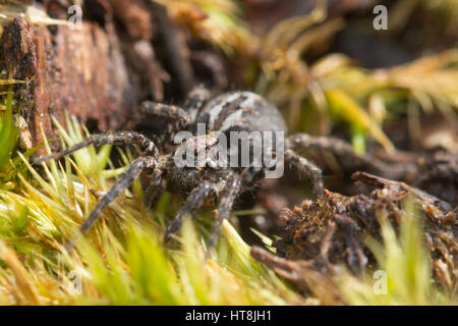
Could you check which is nearer to the camera, the spot at 365,45 or the spot at 364,273?
A: the spot at 364,273 B: the spot at 365,45
A
how far away is the wolf spider at pixel 208,176 from the spot at 284,54
1.3 cm
Estimate how far from the lens the wolf spider is.
A: 5.2 cm B: 1.5 cm C: 2.2 cm D: 3.4 cm
D
